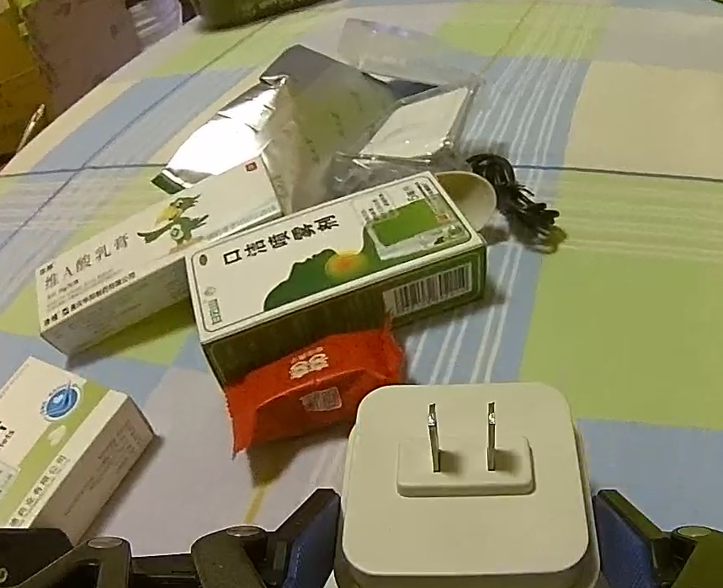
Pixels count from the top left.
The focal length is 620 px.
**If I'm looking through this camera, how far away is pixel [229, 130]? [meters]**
0.325 m.

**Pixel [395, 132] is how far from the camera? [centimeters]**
33.1 cm.

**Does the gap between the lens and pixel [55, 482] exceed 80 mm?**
Yes.

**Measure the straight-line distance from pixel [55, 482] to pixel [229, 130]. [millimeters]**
201 mm.

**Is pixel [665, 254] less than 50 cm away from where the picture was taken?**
Yes.

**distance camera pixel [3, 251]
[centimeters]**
39.4 cm.

